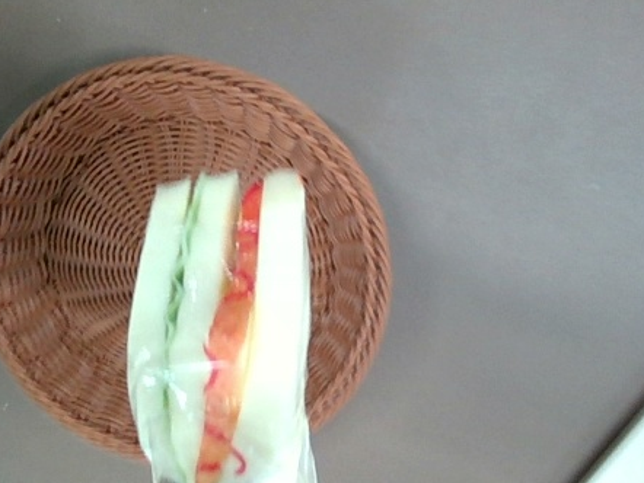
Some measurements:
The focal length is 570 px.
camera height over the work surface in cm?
The camera is at 42.2 centimetres.
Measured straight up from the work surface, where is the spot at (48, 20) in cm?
Its height is 0.0 centimetres.
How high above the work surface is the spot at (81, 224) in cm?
Its height is 1.6 centimetres.
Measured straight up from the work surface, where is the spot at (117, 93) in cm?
Its height is 4.7 centimetres.
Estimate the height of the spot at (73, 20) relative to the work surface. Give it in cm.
It's 0.0 centimetres up.
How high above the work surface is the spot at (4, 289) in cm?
It's 4.4 centimetres up.
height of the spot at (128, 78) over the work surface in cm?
It's 6.0 centimetres up.
